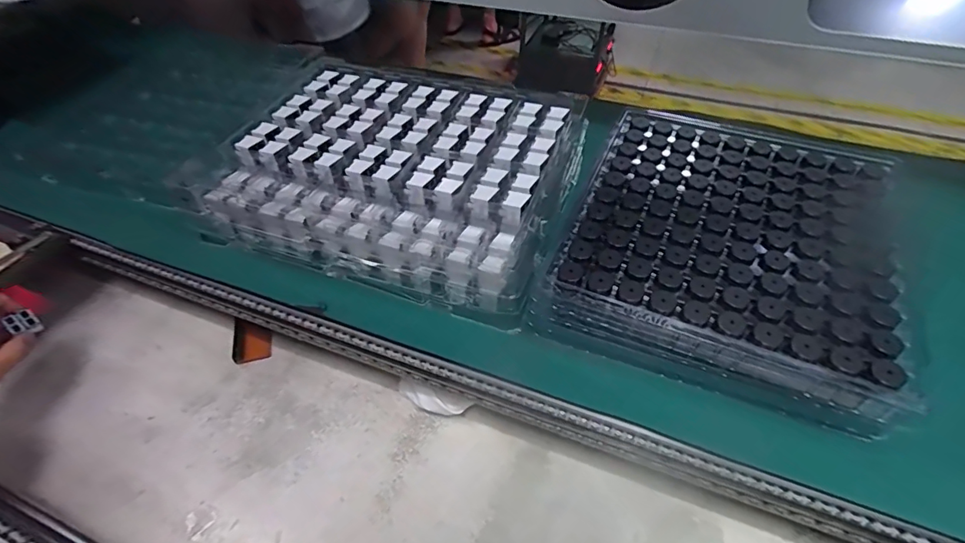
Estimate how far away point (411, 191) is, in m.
0.494
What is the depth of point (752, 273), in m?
0.409
